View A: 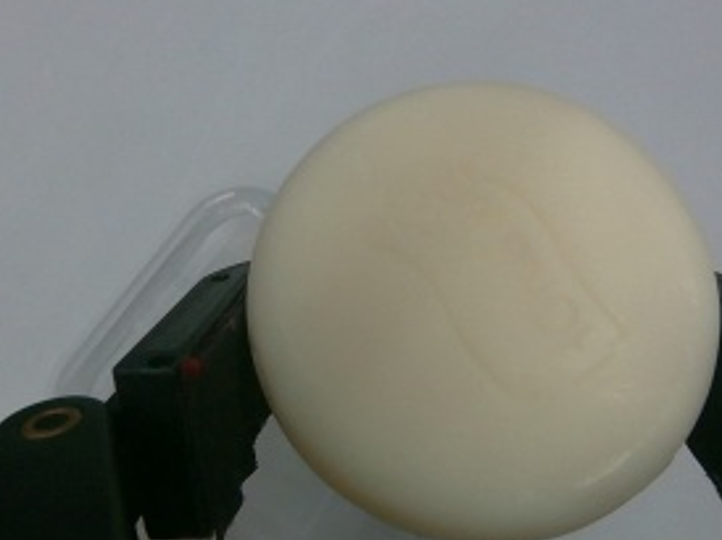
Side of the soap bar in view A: right.
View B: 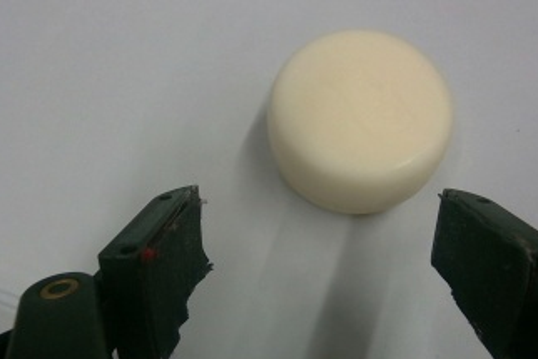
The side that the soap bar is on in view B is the right.
